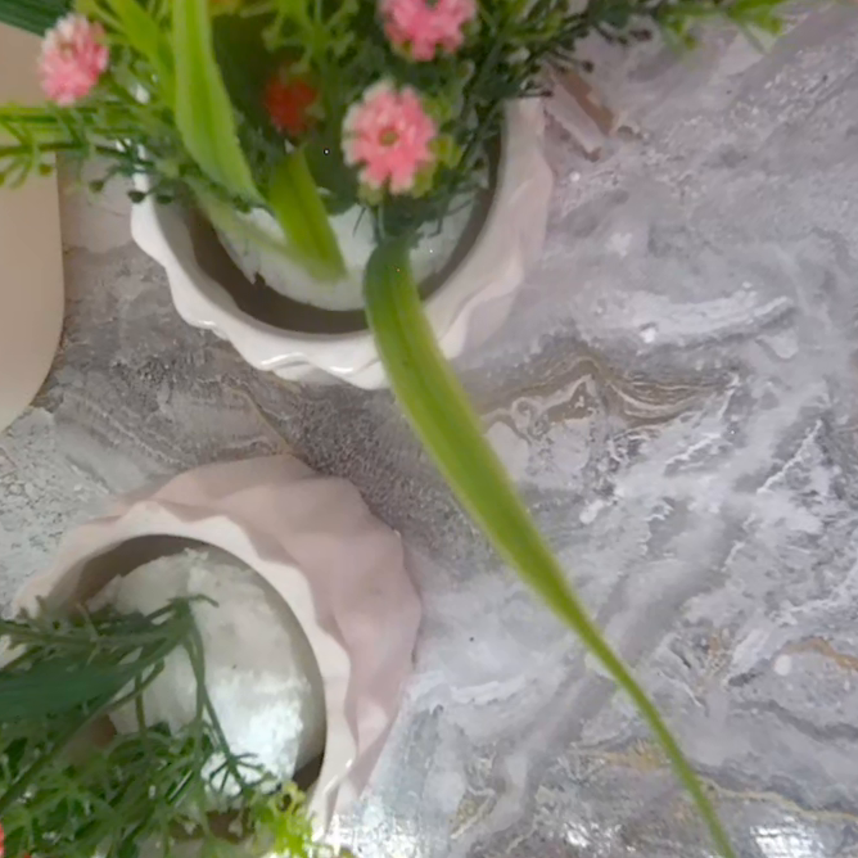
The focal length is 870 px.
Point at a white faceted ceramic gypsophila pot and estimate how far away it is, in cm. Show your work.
Location: (302, 569)
Endpoints: (124, 502), (399, 706)
Span in the image = √((399 - 124)² + (706 - 502)²) = 342 px
True span ≈ 7.8 cm
Distance from the camera = focal length · true span / span in the image = 870 · 7.8 / 342 = 19.8 cm
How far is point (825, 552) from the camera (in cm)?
23.0
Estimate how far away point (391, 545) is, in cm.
24.4
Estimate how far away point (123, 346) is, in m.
0.271
